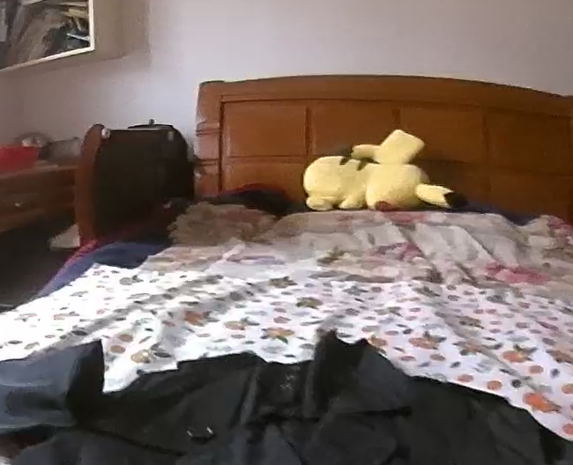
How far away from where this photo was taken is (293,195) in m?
1.903

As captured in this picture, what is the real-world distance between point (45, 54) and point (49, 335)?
64.82 inches

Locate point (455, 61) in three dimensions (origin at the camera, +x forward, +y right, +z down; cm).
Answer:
(189.6, 63.3, -66.3)

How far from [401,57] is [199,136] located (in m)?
0.815

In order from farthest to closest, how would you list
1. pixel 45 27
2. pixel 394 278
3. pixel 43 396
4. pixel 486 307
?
pixel 45 27
pixel 394 278
pixel 486 307
pixel 43 396

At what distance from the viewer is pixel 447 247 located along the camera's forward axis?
1.407 metres

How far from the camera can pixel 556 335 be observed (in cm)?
75.1

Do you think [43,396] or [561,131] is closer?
[43,396]

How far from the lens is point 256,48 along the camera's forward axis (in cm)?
203.9

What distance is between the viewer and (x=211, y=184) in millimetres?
2001

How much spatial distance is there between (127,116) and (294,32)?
0.767m

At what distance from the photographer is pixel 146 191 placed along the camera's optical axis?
5.376 ft

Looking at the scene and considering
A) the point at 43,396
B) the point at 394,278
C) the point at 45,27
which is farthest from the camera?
the point at 45,27

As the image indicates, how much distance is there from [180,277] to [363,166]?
2.841ft

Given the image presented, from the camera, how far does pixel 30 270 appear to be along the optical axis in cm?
149.6

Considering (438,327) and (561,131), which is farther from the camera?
(561,131)

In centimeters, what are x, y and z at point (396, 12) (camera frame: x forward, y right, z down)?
(191.7, 43.0, -84.9)

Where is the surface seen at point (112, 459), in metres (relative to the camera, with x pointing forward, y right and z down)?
(0.396, -0.141, 0.182)

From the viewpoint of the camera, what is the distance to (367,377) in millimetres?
571

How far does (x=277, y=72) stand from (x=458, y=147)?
72.1 cm

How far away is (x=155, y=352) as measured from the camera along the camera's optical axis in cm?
65.0

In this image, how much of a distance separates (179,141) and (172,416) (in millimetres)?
1551

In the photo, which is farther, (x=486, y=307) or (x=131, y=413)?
(x=486, y=307)
